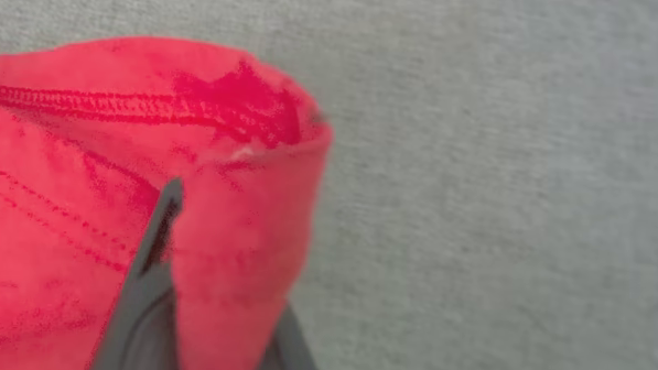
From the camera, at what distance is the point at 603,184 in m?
0.21

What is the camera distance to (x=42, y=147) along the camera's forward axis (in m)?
0.16

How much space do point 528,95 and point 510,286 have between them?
0.221ft

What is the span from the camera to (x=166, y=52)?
0.17 metres

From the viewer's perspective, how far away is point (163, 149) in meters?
0.17

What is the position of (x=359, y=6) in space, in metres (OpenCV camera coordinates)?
(0.011, -0.066, 0.205)

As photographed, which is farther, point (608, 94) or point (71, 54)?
point (608, 94)

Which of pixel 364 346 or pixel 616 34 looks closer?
pixel 364 346

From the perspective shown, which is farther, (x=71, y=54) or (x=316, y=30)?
(x=316, y=30)

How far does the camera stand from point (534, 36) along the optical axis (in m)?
0.22

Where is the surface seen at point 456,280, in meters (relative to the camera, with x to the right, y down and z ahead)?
(0.040, 0.031, 0.193)

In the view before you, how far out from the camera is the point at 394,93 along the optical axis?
20.1 cm

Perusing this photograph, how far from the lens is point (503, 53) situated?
0.698 feet

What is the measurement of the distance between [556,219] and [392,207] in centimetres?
5.5

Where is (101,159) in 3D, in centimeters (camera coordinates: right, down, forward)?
(-7.2, -0.8, 16.4)

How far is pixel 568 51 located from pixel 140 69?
0.15 meters

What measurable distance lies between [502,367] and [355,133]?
8.8 centimetres

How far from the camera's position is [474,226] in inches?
7.79

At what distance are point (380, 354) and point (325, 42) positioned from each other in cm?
10.8

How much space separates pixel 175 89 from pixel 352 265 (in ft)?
0.27

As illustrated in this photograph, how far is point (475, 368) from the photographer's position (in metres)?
0.19
